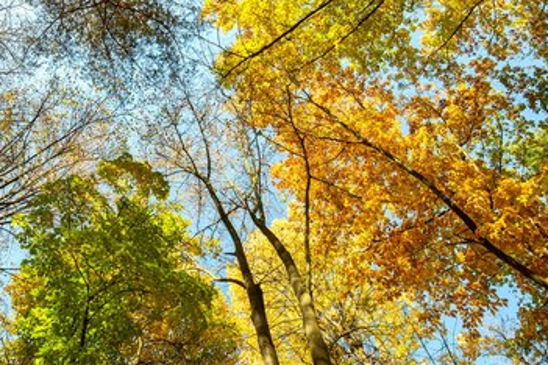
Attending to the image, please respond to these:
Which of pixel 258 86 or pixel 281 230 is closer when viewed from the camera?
pixel 258 86

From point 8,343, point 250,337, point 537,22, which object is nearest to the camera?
point 8,343

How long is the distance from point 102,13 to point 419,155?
6.47 m

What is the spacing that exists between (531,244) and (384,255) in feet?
7.55

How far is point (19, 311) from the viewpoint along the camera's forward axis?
830 cm

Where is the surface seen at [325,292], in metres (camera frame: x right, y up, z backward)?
(1.04, -2.35, -9.77)

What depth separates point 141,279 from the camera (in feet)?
19.3

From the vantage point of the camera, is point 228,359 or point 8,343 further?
point 228,359

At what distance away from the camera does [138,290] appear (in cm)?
597

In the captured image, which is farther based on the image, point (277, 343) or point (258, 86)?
point (277, 343)

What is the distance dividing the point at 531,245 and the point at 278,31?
551 centimetres

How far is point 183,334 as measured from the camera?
29.5ft

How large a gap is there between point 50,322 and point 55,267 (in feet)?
2.35

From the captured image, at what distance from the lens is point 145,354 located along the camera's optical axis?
920 centimetres

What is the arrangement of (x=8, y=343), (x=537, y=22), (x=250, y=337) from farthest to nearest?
(x=250, y=337) → (x=537, y=22) → (x=8, y=343)

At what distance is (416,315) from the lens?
942cm

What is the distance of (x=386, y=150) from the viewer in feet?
28.1

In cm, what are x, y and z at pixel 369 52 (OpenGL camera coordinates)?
(156, 222, -709)

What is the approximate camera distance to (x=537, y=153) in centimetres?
1051

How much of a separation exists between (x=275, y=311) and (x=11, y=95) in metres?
8.61

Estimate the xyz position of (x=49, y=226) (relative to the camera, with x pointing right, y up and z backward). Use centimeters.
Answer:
(-313, -62, -551)

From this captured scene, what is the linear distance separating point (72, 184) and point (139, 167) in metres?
1.00

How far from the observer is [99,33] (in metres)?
5.61
